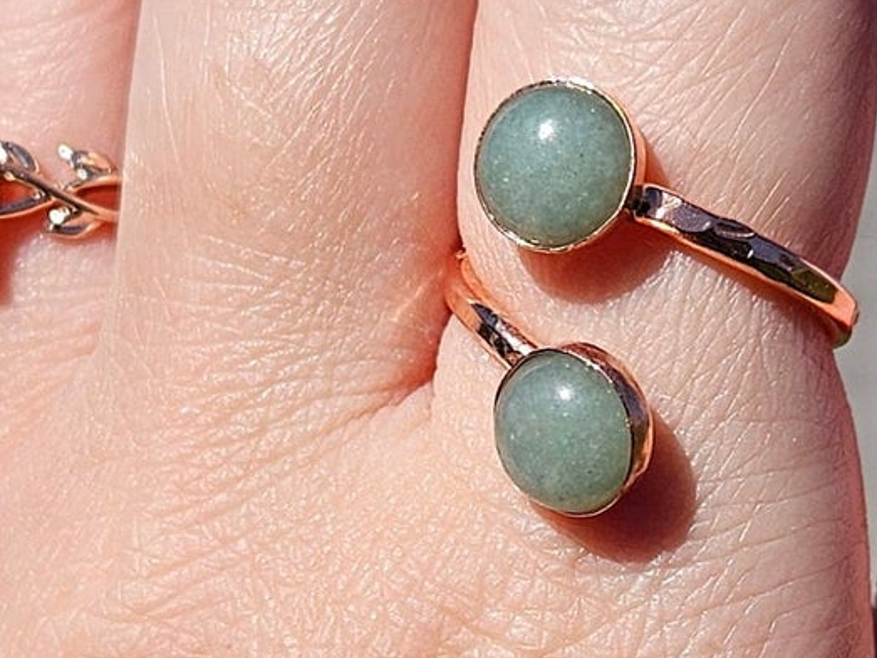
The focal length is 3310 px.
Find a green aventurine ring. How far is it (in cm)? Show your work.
Pixel: (617, 187)
Opposite edges: (488, 130), (854, 311)
Size in pixels = √((854 - 488)² + (311 - 130)²) = 408 px
Physical size ≈ 2.2 cm
Depth = focal length · physical size / size in pixels = 3310 · 2.2 / 408 = 17.8 cm
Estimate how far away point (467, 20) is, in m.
0.190
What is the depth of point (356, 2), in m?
0.187
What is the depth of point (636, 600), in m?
0.177
